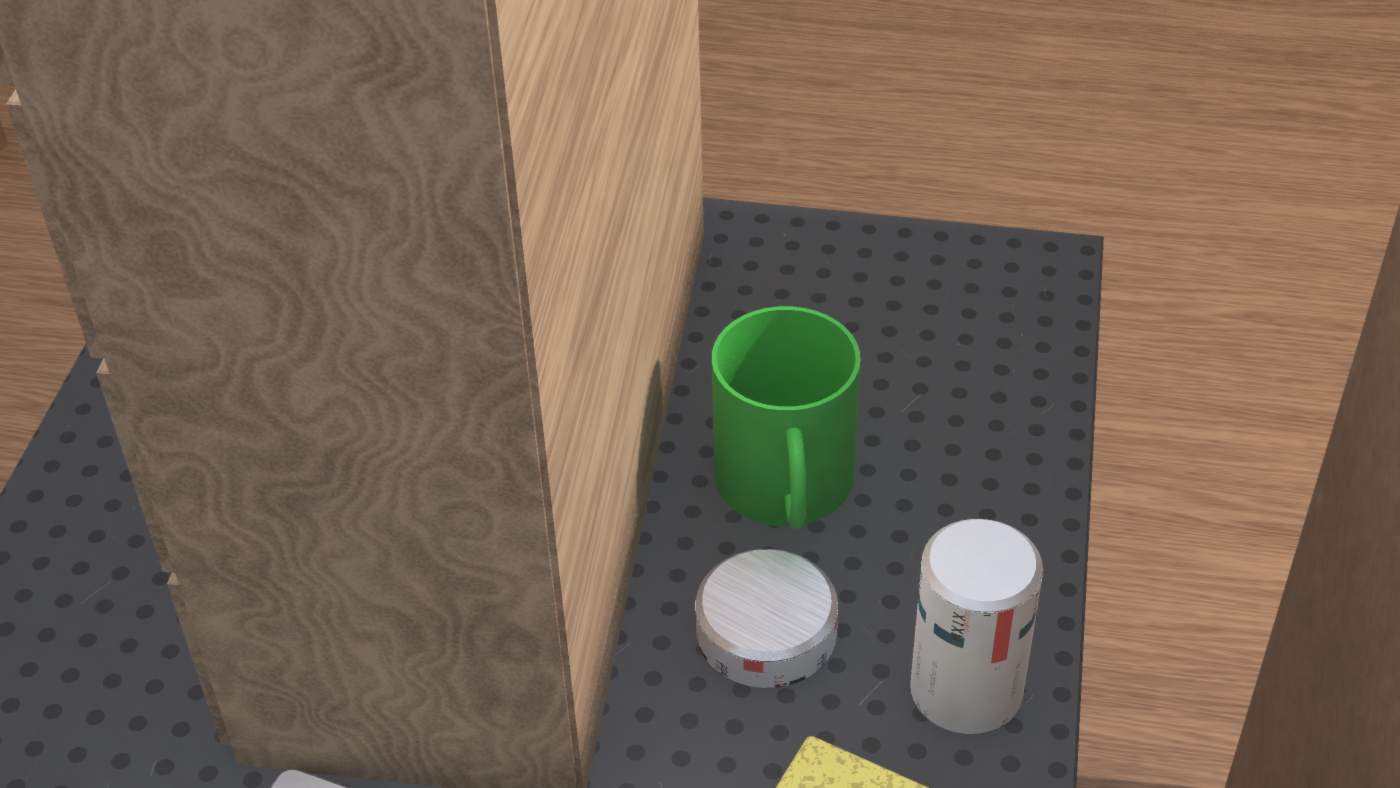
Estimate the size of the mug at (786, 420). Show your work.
True span ≈ 13.8 cm
Endpoints: (786, 307), (786, 525)
Span in pixels = 525 − 307 = 218 px
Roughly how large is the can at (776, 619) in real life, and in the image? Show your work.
True span ≈ 8.3 cm
Endpoints: (696, 619), (837, 619)
Span in pixels = 837 − 696 = 141 px
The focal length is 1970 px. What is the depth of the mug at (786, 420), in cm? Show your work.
Distance = focal length × true span / span in pixels = 1970 × 13.8 / 218 = 124.7 cm
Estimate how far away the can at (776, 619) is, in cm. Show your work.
Distance = focal length × true span / span in pixels = 1970 × 8.3 / 141 = 116.0 cm
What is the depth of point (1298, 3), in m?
2.862
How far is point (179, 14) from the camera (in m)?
0.761
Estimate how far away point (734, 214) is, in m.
1.478
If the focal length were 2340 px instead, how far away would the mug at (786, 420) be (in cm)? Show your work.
Distance = focal length × true span / span in pixels = 2340 × 13.8 / 218 = 148.1 cm
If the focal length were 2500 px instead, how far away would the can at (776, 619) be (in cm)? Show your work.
Distance = focal length × true span / span in pixels = 2500 × 8.3 / 141 = 147.2 cm
